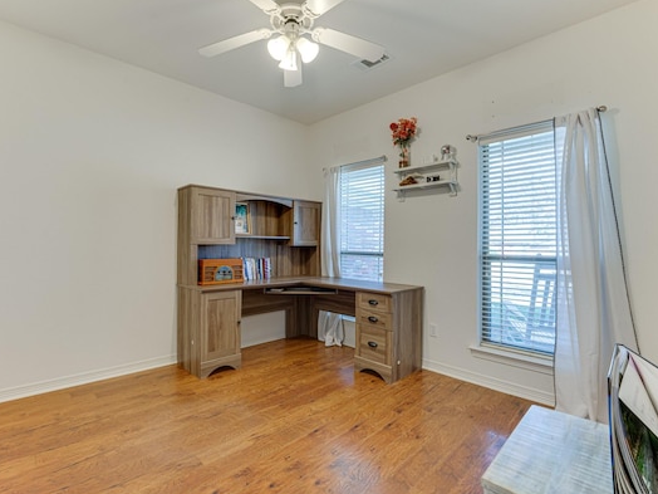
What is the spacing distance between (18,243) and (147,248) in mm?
947

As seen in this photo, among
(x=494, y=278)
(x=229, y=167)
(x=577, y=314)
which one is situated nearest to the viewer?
(x=577, y=314)

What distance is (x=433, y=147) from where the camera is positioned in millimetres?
3428

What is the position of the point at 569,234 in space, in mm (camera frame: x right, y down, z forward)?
(1685, -92, 2566)

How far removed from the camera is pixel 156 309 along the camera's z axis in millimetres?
3295

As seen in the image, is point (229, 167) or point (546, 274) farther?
point (229, 167)

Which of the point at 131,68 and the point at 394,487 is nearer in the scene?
the point at 394,487

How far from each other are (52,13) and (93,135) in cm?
89

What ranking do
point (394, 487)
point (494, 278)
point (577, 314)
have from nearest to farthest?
point (394, 487)
point (577, 314)
point (494, 278)

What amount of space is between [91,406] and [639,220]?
158 inches

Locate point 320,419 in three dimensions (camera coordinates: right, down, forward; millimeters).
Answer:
(-64, 1176, 2419)

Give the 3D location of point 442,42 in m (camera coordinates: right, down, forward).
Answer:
(0.91, -1.66, 2.86)

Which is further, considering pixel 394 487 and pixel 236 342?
pixel 236 342

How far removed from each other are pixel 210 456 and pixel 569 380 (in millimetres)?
2441

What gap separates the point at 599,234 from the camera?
8.19 feet

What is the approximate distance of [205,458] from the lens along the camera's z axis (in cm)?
195

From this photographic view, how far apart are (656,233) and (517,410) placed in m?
1.50

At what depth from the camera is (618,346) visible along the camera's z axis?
1.16 m

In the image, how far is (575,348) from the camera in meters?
2.55

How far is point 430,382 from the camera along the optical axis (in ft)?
10.3

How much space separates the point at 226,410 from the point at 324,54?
2.97 m

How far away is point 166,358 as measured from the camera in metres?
3.37

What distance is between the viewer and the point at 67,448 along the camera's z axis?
1.98 m
